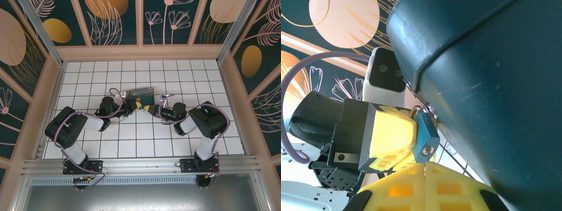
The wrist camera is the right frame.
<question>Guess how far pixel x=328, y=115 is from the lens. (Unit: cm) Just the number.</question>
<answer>22.2</answer>
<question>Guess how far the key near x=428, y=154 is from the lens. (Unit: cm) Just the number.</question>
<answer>11.5</answer>
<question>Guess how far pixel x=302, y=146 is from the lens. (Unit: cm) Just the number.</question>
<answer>27.3</answer>
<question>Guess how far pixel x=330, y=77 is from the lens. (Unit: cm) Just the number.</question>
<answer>66.7</answer>
